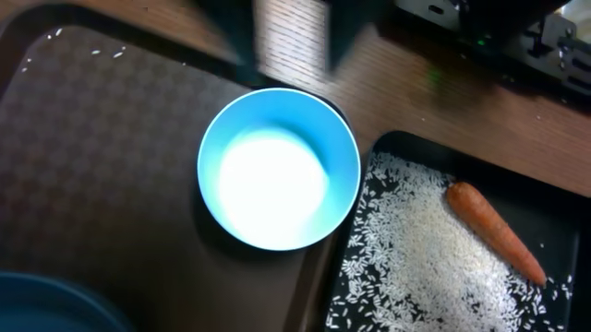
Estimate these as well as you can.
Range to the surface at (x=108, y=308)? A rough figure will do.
19 centimetres.
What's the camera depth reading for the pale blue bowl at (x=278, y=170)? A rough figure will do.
26 centimetres.
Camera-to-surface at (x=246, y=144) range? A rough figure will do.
26 centimetres.
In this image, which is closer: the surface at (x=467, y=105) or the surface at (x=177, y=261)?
The surface at (x=177, y=261).
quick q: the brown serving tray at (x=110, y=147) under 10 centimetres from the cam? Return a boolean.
False
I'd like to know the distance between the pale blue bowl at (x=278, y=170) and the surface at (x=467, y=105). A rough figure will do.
21 centimetres.
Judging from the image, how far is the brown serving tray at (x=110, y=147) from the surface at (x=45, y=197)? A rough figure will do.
6 centimetres.
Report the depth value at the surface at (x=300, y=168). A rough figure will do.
27 centimetres.
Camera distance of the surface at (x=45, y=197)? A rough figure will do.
23 centimetres.
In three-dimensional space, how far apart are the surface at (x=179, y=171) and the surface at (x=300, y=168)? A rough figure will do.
10 centimetres.
